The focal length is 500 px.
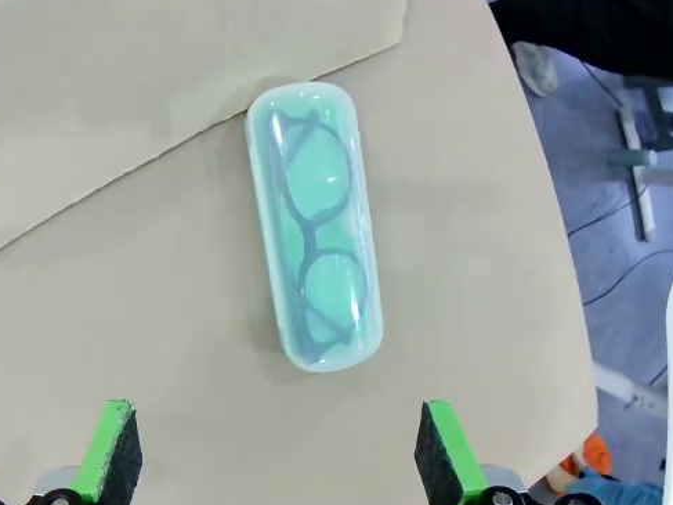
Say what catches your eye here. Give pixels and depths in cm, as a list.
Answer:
- mint case (314, 228): 26.9 cm

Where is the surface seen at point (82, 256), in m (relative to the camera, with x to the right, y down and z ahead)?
(-0.140, 0.001, 0.251)

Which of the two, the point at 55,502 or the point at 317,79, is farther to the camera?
the point at 317,79

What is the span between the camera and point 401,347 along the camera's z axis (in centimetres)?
32.7

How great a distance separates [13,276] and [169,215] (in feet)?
0.320

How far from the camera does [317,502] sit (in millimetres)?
323

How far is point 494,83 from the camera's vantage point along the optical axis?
0.326 metres

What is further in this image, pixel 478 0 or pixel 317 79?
pixel 478 0

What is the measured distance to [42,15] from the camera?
0.157m

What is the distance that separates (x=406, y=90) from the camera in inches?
11.98

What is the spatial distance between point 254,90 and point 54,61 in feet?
0.360

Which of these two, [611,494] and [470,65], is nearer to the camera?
[470,65]

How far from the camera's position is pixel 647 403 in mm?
685

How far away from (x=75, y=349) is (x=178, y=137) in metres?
0.134

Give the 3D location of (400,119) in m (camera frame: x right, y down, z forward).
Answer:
(0.040, -0.083, 0.305)

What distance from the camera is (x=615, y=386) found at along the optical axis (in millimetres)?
749

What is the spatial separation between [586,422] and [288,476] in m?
0.288

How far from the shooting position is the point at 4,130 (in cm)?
18.1
